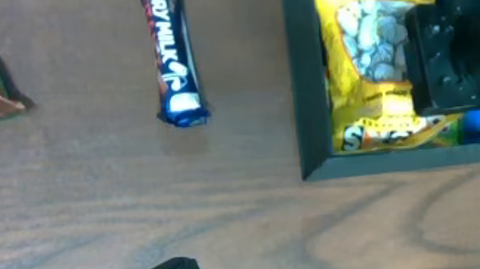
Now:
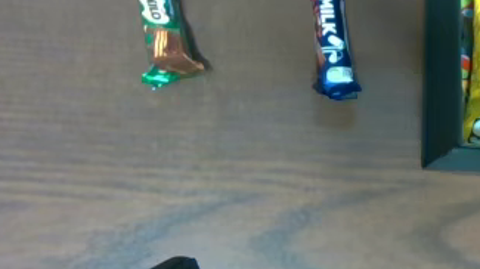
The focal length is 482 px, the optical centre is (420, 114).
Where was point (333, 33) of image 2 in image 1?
[173, 59]
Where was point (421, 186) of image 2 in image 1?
[283, 204]
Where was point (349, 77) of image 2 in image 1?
[196, 103]
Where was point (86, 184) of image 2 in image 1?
out of view
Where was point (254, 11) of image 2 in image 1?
[83, 41]
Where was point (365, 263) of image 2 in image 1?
out of view
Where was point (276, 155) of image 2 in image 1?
[121, 191]
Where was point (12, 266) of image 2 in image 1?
out of view
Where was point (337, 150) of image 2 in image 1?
[190, 177]
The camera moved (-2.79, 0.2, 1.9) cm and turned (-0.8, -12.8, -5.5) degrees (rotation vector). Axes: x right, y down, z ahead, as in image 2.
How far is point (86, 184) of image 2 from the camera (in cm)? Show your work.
Match in image 1: out of view, so can't triangulate
Depth: about 31.2 cm
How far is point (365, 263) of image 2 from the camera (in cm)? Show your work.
Match in image 1: out of view, so can't triangulate
Depth: about 33.8 cm
